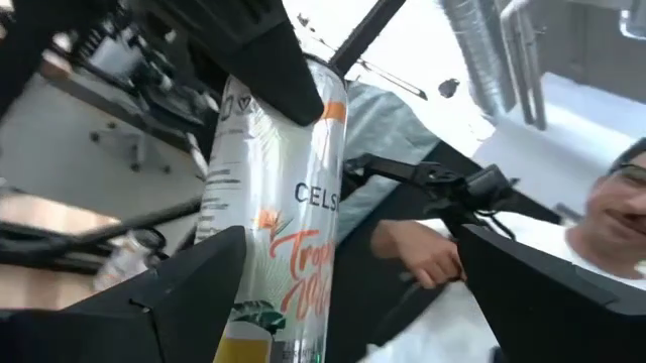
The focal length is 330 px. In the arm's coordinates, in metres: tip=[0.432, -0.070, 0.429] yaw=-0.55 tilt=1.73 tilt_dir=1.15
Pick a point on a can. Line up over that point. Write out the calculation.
Can: pixel (284, 232)
Spot straight below the gripper: (289, 318)
Gap right in the image ≈ -0.019 m
Gap up in the image ≈ 0.010 m
Image right, in the arm's axes = (cos(yaw), sin(yaw)) = (cos(-0.55), sin(-0.55)) = (0.853, -0.523)
Image up, in the arm's axes = (-sin(yaw), cos(yaw)) = (0.523, 0.853)
Move = gap right * image right + gap up * image up = -0.019 * (0.853, -0.523) + 0.010 * (0.523, 0.853) = (-0.011, 0.018) m
New position = tip + move = (0.432, -0.070) + (-0.011, 0.018) = (0.421, -0.052) m
Length of the move = sqrt((-0.011)^2 + 0.018^2) = 0.021 m
Lined up to begin with (within 0.02 m)? 0.021 >= 0.02, so no
